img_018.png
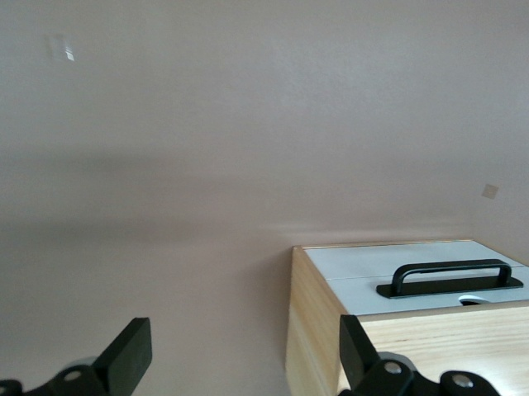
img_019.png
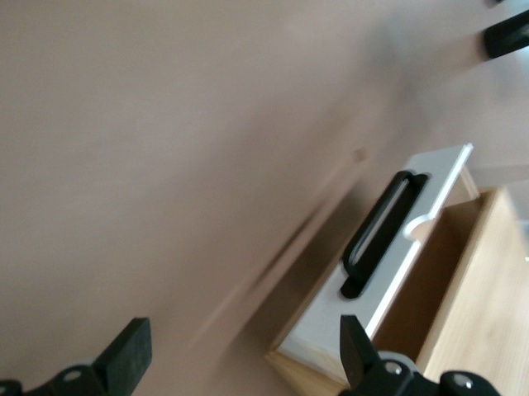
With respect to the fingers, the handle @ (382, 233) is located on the right.
